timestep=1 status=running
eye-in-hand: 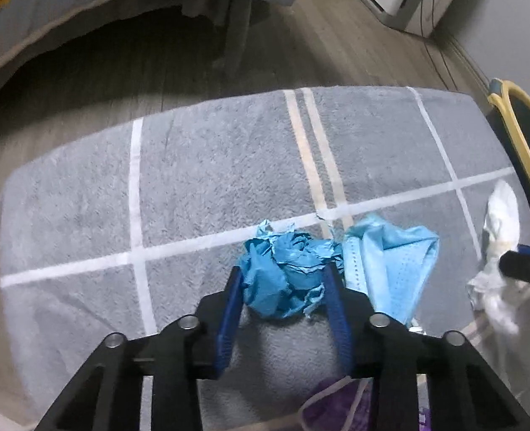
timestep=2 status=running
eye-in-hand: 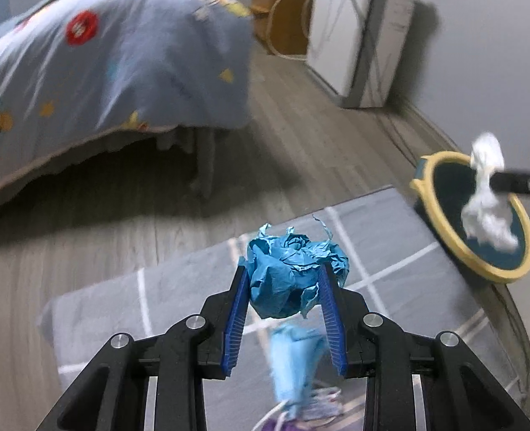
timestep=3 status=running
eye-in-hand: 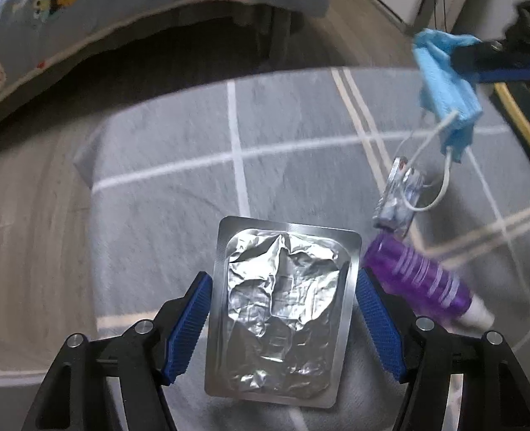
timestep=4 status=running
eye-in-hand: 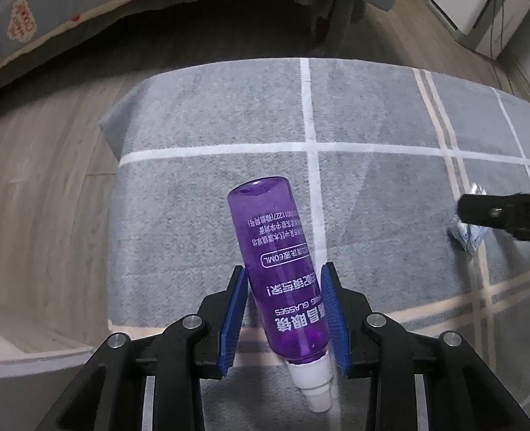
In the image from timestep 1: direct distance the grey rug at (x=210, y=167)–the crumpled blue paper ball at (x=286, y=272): 9 cm
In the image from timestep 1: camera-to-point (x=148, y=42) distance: 51 cm
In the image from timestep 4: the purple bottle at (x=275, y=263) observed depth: 11 cm
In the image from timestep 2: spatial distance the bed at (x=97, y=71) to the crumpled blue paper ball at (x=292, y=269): 52 cm
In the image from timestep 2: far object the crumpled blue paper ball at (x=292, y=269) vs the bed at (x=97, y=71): the bed
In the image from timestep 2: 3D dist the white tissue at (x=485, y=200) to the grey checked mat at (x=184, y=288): 30 cm
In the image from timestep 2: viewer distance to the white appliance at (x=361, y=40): 70 cm
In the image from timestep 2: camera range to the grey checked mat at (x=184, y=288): 27 cm
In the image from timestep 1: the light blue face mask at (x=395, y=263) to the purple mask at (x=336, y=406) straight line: 8 cm
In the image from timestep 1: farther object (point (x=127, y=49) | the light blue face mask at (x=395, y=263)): point (x=127, y=49)
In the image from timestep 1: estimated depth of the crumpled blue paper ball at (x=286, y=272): 12 cm
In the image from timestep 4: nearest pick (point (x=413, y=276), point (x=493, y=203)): point (x=493, y=203)
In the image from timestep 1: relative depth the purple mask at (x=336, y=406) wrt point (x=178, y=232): -5 cm
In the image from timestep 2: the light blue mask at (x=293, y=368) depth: 19 cm
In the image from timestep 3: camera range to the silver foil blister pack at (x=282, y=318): 12 cm
